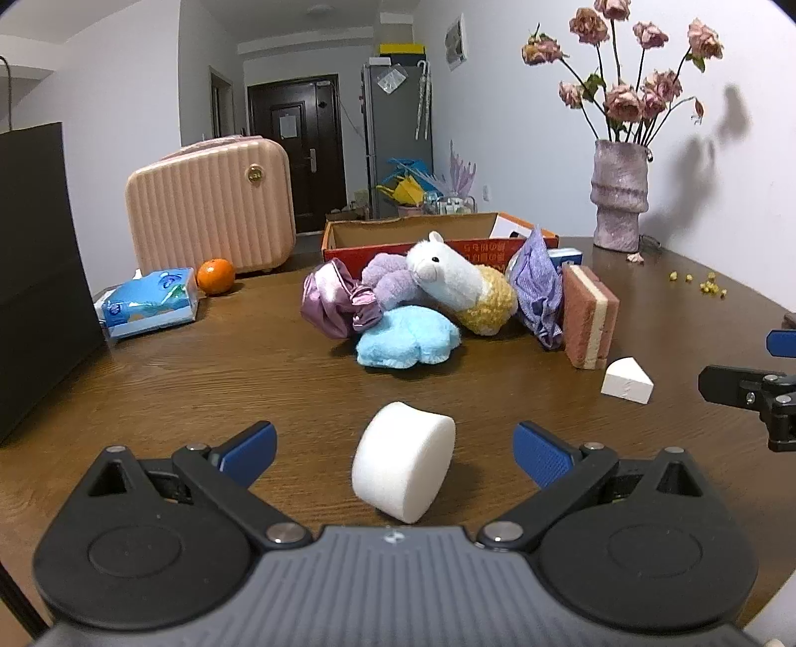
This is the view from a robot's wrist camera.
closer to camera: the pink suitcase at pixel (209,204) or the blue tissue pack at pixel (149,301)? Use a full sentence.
In the depth comparison of the pink suitcase at pixel (209,204) and the blue tissue pack at pixel (149,301), the closer one is the blue tissue pack.
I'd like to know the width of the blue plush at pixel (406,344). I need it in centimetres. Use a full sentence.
The blue plush at pixel (406,344) measures 9.3 centimetres across.
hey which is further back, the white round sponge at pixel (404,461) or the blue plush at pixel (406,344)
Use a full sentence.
For the white round sponge at pixel (404,461) versus the blue plush at pixel (406,344), the deeper object is the blue plush.
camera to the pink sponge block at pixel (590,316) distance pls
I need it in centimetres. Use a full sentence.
In this image, the depth of the pink sponge block at pixel (590,316) is roughly 28.7 centimetres.
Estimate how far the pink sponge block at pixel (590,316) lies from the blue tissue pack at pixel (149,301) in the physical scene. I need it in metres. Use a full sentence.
The segment joining the blue tissue pack at pixel (149,301) and the pink sponge block at pixel (590,316) has a length of 0.510 metres.
